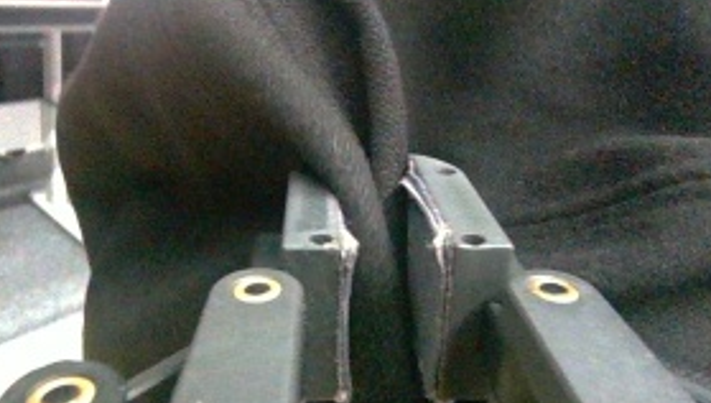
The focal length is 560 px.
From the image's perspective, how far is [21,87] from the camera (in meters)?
1.722

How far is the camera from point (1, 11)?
0.970 meters

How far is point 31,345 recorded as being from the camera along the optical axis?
1235mm

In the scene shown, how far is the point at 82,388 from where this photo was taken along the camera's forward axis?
0.189 ft

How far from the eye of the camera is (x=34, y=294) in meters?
1.381

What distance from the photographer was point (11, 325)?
127.4 cm
